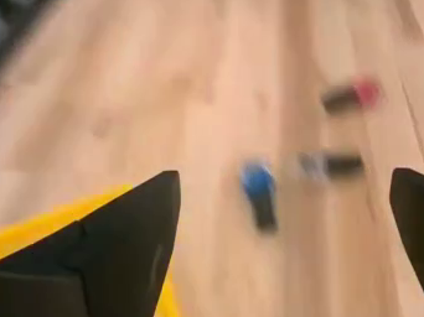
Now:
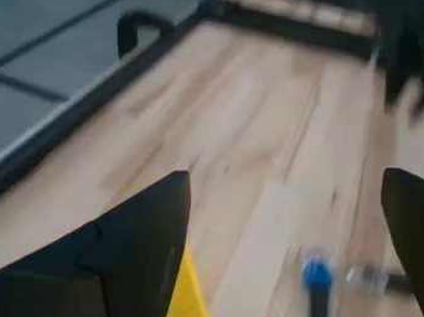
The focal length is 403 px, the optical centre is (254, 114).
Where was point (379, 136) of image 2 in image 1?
[296, 30]
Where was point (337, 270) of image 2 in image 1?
[276, 171]
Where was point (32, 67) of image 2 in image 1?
out of view
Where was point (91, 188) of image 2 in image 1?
[1, 171]
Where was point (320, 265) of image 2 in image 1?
[259, 171]
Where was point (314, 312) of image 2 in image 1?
[260, 216]
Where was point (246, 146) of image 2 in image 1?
[160, 79]
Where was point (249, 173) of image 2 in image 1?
[170, 105]
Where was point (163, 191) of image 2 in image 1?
on the gripper
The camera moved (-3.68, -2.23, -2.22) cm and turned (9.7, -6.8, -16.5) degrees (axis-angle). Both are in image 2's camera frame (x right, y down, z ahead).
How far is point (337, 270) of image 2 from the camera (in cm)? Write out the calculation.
Same point in image 1: (276, 171)
Lens distortion: small
Without the rotation = (276, 171) rotated by (-9.7, 6.8, 16.5) degrees = (298, 254)
Parallax in x = 298 - 337 = -39 px
Pixels from centre = 298 - 254 = 44 px
Depth = (focal length · move right - pixels from centre · move ahead) / parallax = (403 · (-3.68) - 44 · (-2.22)) / (-39) = (-1483.04 - (-97.68)) / (-39) = -1385.36 / (-39) = 35.5 cm
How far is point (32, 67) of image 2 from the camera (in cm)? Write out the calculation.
Same point in image 1: out of view, so can't triangulate
Estimated depth ≈ 207.5 cm
